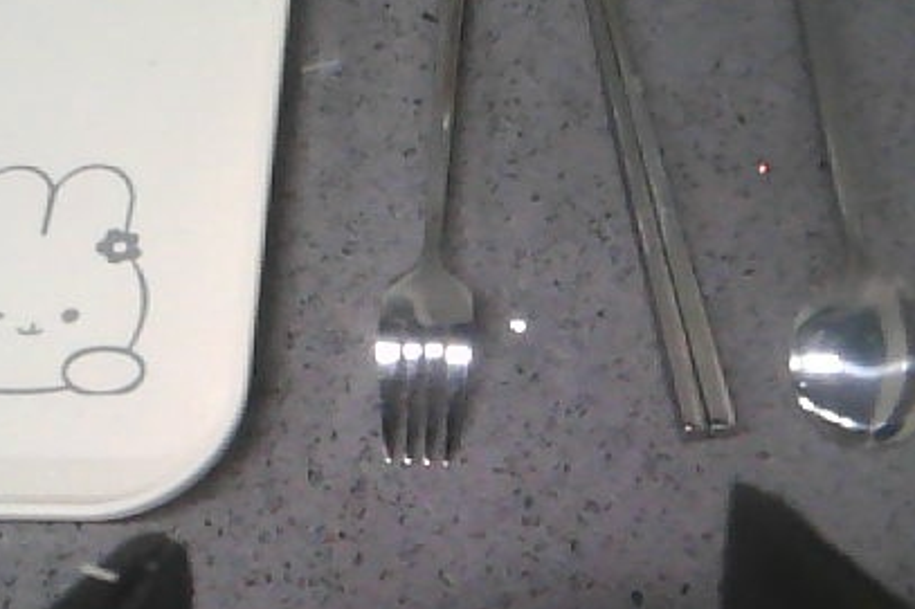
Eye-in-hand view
Check the distance from my fingertips to the fork.
=> 7.1 inches
For a straight-on approach to the white plate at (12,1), what lateral and vertical repositioning does the gripper need first?
=> 5.4 inches left and 1.5 inches up
For alignment with the spoon, is a rightward move of the end effector required?
=> Yep
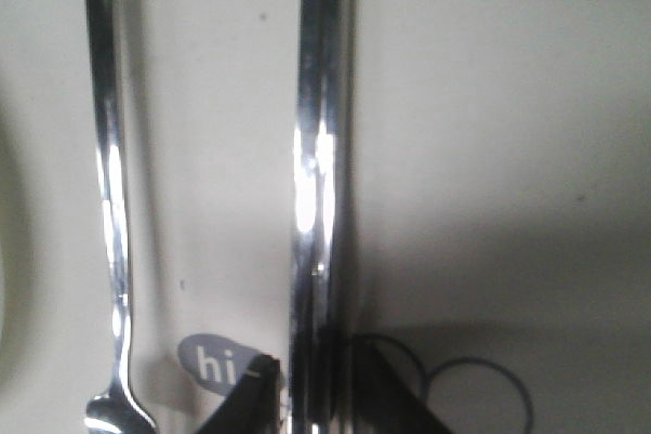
Check the distance from my fingertips to the fork.
=> 2.4 inches
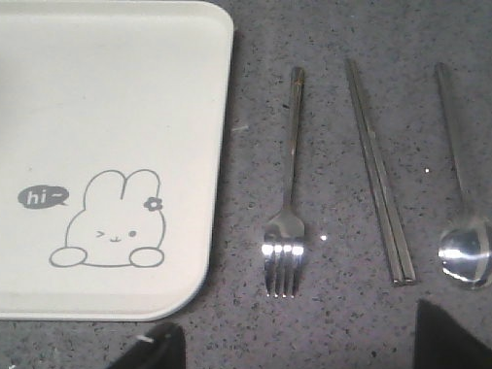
Check the distance from my fingertips to the white plate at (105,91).
=> 12.0 inches
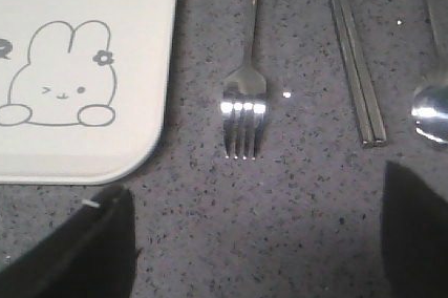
Check the distance from my fingertips to the spoon.
=> 8.1 inches
